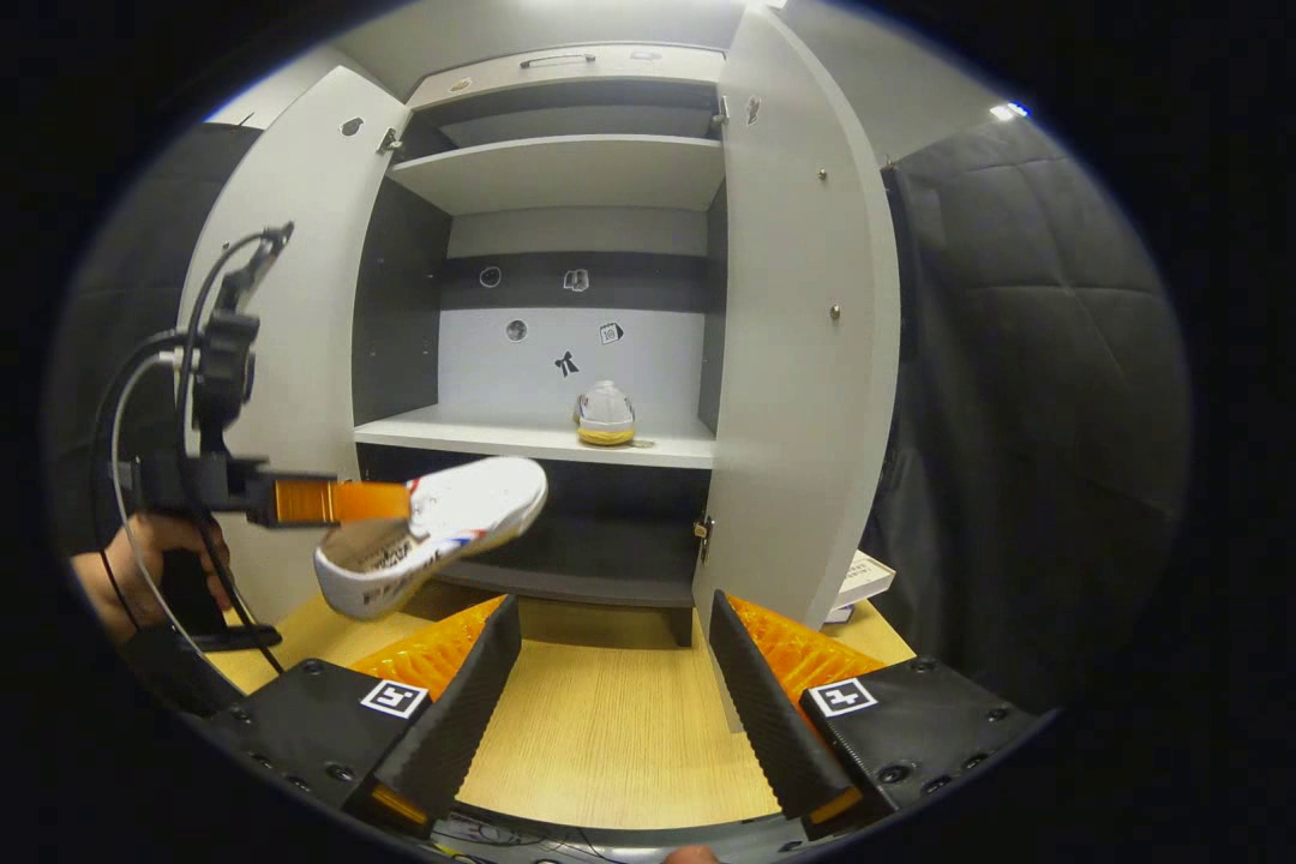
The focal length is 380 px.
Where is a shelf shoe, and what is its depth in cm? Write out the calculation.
Position in the image: (606, 414)
Edge pixels: (574, 413), (634, 413)
Size in the image = 634 - 574 = 60 px
True size ≈ 6.7 cm
Distance = focal length * true size / size in the image = 380 * 6.7 / 60 = 42.4 cm
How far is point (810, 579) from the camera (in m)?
0.170
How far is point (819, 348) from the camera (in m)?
0.183
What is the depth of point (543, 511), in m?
0.642
